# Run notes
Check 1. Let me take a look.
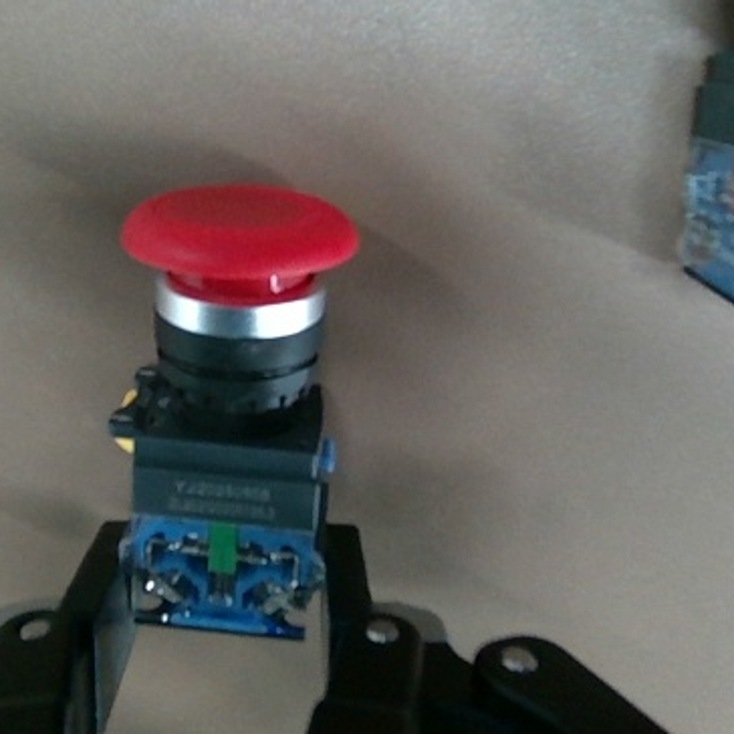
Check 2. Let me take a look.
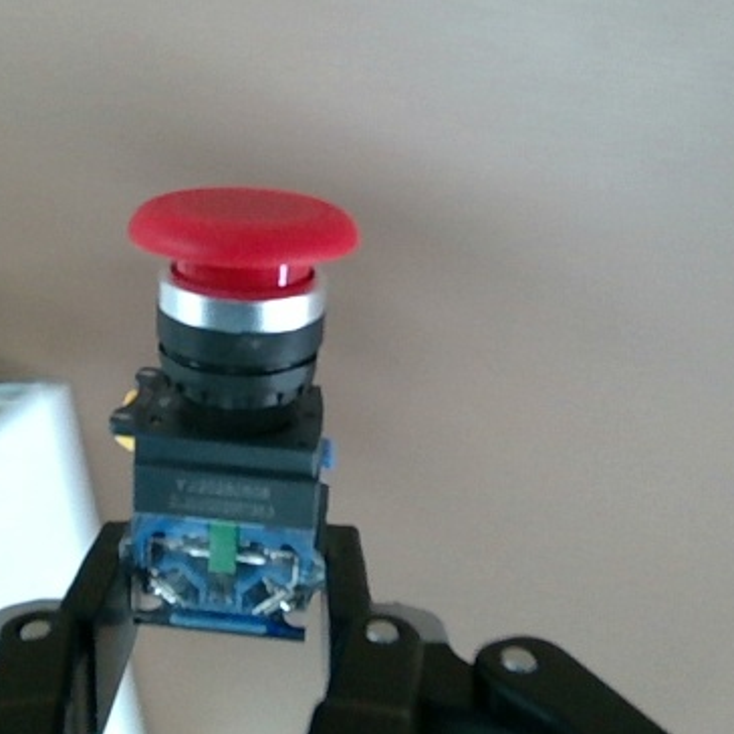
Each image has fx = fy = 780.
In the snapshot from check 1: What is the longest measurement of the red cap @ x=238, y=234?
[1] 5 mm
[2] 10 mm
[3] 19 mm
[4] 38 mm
[4]
